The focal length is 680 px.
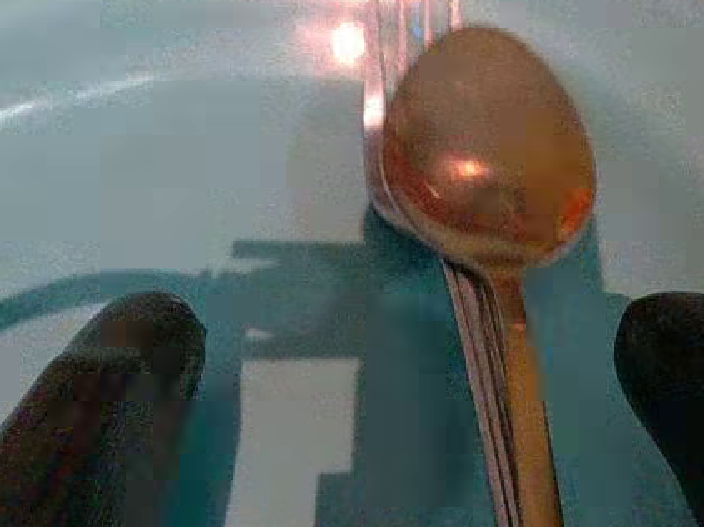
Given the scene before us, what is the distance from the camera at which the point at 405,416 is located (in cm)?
10.9

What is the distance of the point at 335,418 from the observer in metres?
0.109

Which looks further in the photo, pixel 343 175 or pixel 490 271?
pixel 343 175

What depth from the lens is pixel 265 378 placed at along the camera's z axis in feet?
0.370

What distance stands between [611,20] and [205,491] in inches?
4.52

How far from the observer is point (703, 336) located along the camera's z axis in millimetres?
81

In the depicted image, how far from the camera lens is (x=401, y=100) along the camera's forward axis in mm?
119

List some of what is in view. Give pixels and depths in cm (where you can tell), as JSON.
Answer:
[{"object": "metal spoon", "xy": [488, 170], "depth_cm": 11.0}, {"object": "round teal ceramic plate", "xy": [32, 102], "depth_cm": 12.8}, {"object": "metal fork", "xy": [406, 20]}]

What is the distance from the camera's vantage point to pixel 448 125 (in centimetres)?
11.5

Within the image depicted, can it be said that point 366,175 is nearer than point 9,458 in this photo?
No

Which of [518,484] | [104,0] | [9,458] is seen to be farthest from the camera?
[104,0]

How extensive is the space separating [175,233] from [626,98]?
90 mm

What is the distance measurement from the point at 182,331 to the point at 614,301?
2.91 inches

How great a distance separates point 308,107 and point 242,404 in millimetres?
60

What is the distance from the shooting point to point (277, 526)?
4.00 inches

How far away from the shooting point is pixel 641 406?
93 mm

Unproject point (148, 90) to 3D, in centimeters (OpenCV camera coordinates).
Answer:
(-4.0, -3.4, 13.3)

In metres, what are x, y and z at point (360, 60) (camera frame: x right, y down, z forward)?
(0.002, -0.042, 0.137)
